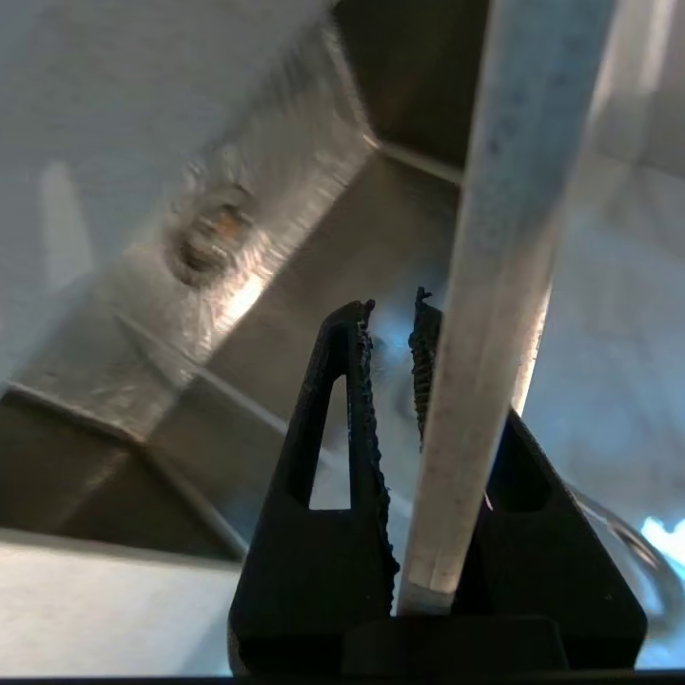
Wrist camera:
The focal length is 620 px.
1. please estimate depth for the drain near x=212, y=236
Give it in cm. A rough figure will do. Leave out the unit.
66
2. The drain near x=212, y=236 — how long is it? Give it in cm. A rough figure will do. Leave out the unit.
12
